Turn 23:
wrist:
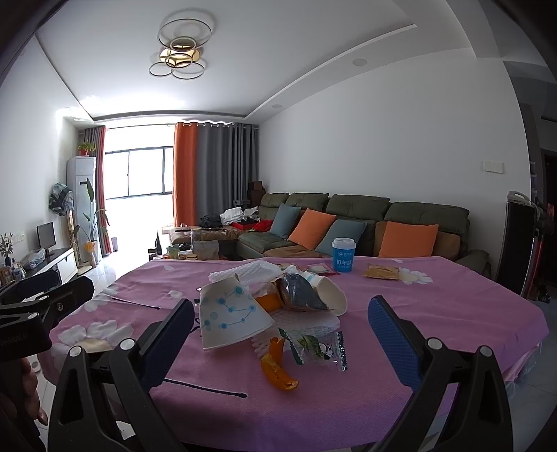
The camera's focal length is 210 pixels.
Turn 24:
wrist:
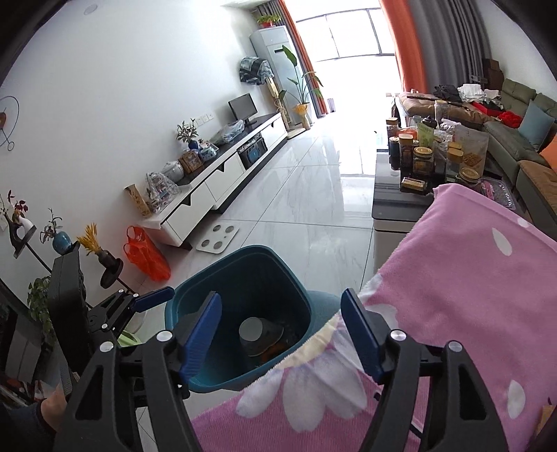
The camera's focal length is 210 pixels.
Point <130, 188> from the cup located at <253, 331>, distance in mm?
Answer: Looks like 1471 mm.
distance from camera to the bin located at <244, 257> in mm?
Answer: Maybe 343 mm.
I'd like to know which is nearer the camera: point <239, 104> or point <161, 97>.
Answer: Point <161, 97> is in front.
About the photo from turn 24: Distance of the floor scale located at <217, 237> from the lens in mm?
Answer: Approximately 1564 mm.
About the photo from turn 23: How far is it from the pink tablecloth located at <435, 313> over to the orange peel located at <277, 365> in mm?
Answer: I get 278 mm.
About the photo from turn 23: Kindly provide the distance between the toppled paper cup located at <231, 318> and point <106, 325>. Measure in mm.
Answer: I'd say 214 mm.
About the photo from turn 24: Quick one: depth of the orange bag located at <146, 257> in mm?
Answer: The orange bag located at <146, 257> sits about 1242 mm away.
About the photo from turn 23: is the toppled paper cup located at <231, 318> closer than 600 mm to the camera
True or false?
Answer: true
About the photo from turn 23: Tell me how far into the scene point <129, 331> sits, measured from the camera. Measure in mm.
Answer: 232 mm.
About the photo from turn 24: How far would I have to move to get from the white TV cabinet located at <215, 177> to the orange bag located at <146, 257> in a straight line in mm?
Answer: Estimated: 858 mm.
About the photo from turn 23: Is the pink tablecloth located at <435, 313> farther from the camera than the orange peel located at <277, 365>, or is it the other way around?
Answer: The pink tablecloth is the farther one.
